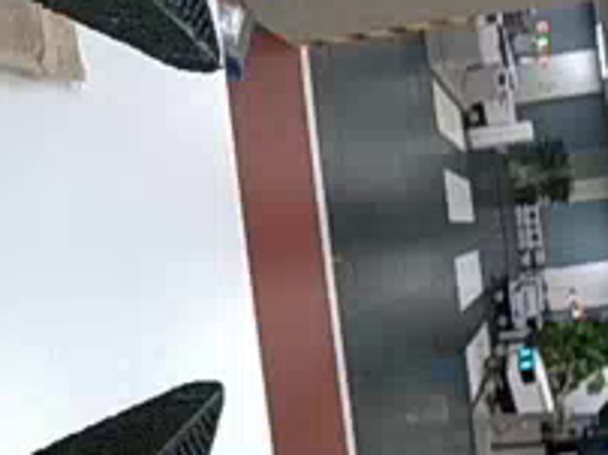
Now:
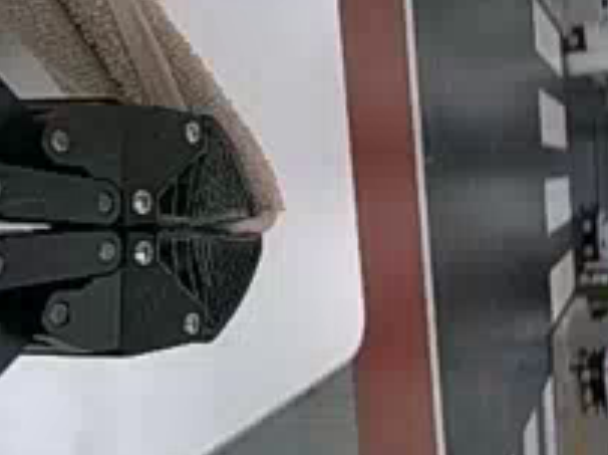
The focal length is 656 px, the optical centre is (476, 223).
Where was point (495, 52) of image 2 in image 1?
[399, 139]
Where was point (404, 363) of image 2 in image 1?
out of view
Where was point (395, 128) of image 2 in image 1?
[303, 233]
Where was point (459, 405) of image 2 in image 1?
out of view
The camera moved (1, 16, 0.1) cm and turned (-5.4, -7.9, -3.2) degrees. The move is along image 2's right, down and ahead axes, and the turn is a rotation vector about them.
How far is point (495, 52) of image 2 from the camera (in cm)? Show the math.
Match in image 1: (399, 139)
Lens distortion: small
Without the rotation = (399, 139) rotated by (5.4, 7.9, 3.2) degrees = (496, 74)
Disparity in y = 74 - 52 = 22 px
Pixels from centre = 74 - 223 = -149 px
Depth = (focal length · move down - pixels from centre · move ahead) / disparity = (656 · 16 - (-149) · 0.1) / 22 = (10496 - (-14.9)) / 22 = 10510.9 / 22 = 477.8 cm
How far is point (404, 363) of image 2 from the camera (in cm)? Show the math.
Match in image 1: out of view, so can't triangulate
Estimated depth ≈ 283.7 cm
